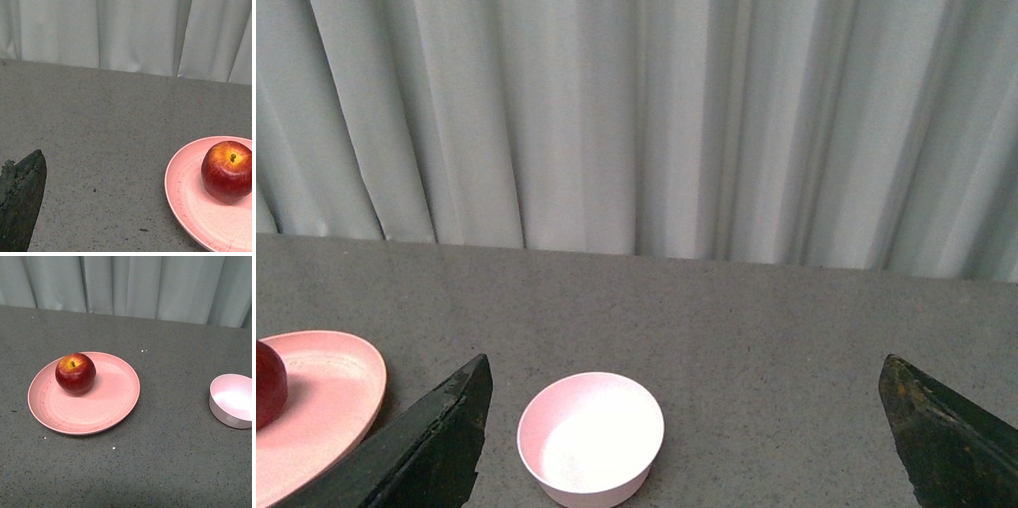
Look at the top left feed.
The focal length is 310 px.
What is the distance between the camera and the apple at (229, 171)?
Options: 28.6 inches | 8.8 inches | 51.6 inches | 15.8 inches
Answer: 15.8 inches
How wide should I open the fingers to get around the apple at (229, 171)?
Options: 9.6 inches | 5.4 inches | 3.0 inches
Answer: 3.0 inches
